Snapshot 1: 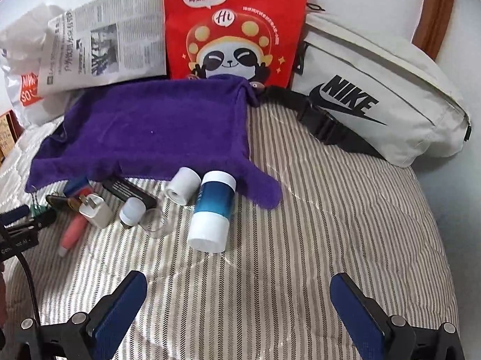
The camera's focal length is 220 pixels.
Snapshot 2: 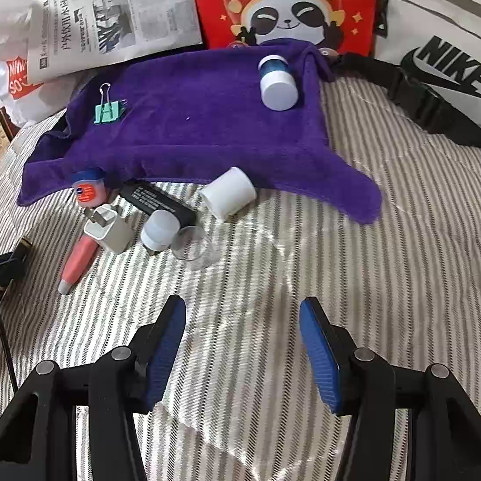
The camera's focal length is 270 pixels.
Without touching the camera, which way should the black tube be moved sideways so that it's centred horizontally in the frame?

right

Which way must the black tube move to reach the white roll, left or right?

right

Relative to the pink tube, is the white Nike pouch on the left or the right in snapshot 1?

right

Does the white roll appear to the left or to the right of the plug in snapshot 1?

right

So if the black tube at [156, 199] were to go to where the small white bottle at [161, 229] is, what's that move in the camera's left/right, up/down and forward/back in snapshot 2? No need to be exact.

right 1 centimeter, down 3 centimeters, back 3 centimeters

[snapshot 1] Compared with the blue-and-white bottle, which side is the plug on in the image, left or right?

left

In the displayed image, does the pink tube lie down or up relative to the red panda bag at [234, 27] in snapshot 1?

down

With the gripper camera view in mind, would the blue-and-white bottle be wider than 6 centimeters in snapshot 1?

no

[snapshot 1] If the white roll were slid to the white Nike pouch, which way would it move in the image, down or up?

up

